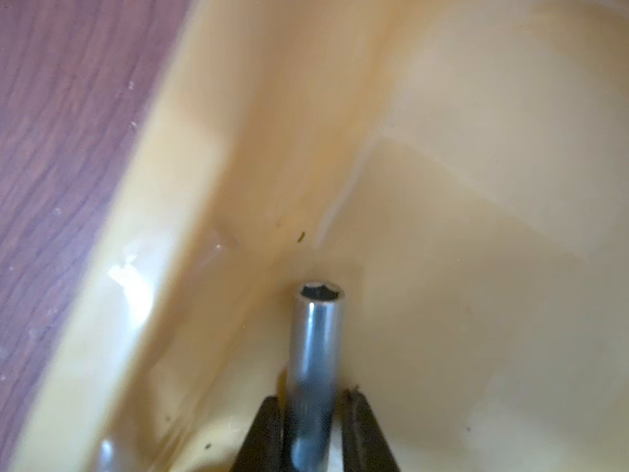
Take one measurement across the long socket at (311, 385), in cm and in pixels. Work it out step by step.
Actual size ≈ 1.2 cm
Endpoints: (286, 383), (336, 388)
Apparent size = sqrt((336 - 286)^2 + (388 - 383)^2) = 50 px
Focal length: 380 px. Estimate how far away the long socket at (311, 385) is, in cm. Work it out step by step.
Distance = focal length * actual size / apparent size = 380 * 1.2 / 50 = 9.1 cm
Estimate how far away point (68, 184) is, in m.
0.093
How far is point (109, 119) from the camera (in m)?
0.089
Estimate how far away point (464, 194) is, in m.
0.085
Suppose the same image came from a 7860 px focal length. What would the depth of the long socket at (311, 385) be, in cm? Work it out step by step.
Distance = focal length * actual size / apparent size = 7860 * 1.2 / 50 = 188.6 cm
